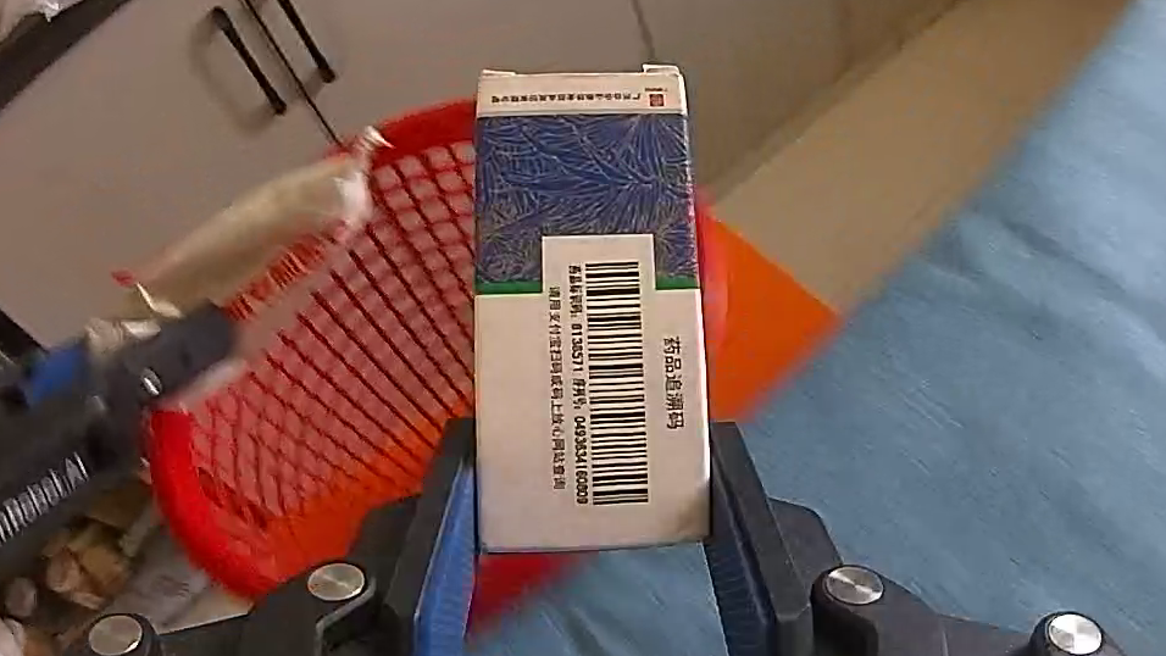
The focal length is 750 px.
The white box at [588, 243] wider than 70mm? True or false? Answer: false
which way does the white box at [588, 243] need to move to get to the red basket at [270, 473]? left or right? Answer: left
Which way does the white box at [588, 243] need to move relative to the camera to reach the red basket at [270, 473], farther or closer? Answer: farther
